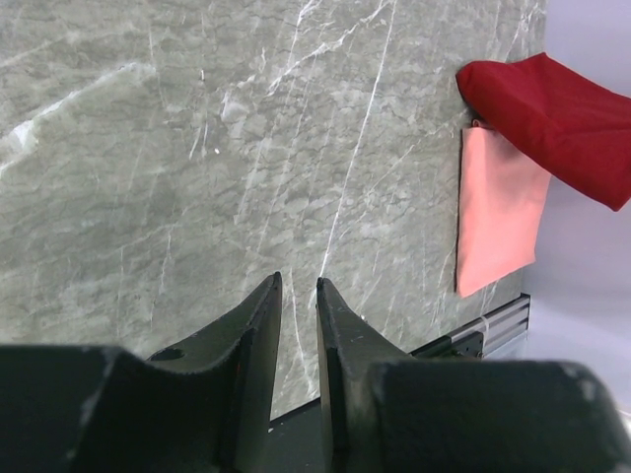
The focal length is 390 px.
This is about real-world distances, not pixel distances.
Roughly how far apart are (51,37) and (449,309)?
1.733 feet

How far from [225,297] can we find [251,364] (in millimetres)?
253

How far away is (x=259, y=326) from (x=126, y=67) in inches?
9.20

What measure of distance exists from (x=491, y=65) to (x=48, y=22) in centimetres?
47.2

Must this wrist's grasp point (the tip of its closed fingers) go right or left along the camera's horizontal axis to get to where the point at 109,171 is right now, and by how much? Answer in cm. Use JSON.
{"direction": "left", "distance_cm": 12.9}

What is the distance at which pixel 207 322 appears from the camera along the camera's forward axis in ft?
1.03

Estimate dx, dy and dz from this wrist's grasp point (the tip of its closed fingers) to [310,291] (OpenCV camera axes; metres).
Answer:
(0.002, 0.034, 0.231)

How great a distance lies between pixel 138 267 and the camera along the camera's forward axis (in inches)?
10.78

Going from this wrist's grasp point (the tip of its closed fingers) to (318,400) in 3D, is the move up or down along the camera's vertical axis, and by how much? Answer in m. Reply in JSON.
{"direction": "down", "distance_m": 0.155}

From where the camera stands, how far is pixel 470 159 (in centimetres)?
50.2

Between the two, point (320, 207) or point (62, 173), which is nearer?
point (62, 173)

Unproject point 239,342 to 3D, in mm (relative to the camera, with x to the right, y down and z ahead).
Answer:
(-16, 22, 83)

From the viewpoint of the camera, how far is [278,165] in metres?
0.34

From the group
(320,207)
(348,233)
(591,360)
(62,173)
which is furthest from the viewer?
(591,360)

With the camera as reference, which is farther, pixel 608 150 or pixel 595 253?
pixel 595 253

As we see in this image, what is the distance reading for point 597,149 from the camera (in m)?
0.40

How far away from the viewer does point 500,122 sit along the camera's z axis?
0.47 meters

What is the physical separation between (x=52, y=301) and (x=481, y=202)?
0.49 meters

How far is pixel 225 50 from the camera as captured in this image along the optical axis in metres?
0.29

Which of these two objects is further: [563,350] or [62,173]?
[563,350]

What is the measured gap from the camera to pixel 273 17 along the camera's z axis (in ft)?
1.03

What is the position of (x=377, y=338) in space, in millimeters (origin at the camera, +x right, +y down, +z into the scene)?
(14, 23, 89)

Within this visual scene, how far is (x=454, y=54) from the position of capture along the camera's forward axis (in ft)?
1.56

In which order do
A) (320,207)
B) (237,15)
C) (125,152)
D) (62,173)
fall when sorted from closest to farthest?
1. (62,173)
2. (125,152)
3. (237,15)
4. (320,207)

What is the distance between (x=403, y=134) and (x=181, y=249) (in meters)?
0.28

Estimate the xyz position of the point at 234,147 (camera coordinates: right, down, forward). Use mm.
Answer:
(-64, -73, 308)

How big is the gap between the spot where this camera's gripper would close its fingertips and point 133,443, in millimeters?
114
